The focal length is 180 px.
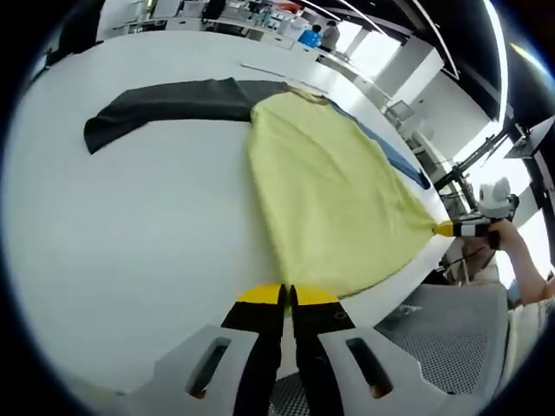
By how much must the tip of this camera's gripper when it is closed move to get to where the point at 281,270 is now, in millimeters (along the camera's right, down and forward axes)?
(-1, 4, 25)

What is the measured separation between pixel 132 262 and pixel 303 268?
14.1cm

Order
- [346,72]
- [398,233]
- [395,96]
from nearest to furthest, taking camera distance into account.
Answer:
[398,233] → [346,72] → [395,96]

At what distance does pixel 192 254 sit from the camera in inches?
4.95

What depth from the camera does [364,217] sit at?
222mm

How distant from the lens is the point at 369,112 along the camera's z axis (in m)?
0.63

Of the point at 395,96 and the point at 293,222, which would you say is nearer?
the point at 293,222

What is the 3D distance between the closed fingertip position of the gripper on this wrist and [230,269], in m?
0.04

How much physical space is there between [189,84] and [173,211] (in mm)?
249

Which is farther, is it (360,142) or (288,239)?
(360,142)

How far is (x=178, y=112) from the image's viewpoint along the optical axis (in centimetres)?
19.0

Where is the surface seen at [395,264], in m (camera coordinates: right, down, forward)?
(0.152, 0.080, 0.212)

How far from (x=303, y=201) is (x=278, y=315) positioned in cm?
12.7

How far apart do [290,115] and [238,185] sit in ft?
0.60

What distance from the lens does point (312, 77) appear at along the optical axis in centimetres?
55.7

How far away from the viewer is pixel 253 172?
0.19 metres

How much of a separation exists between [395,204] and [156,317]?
0.35 meters

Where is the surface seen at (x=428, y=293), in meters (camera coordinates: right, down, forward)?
(0.237, 0.143, 0.208)

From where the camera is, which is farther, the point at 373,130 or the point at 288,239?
the point at 373,130

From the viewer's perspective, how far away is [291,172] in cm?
20.7

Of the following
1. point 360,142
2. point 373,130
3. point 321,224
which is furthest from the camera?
point 373,130

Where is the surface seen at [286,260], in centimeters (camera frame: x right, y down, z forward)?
(0.1, 4.5, 15.0)

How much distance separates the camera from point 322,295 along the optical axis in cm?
9.4

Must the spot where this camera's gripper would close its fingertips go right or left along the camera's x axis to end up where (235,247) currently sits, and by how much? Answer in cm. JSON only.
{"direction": "left", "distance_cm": 3.9}

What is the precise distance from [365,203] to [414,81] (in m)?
4.55

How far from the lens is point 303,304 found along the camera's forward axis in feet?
0.28

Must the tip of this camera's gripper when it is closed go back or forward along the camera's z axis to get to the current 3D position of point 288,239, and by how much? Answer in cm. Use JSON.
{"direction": "forward", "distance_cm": 3.3}
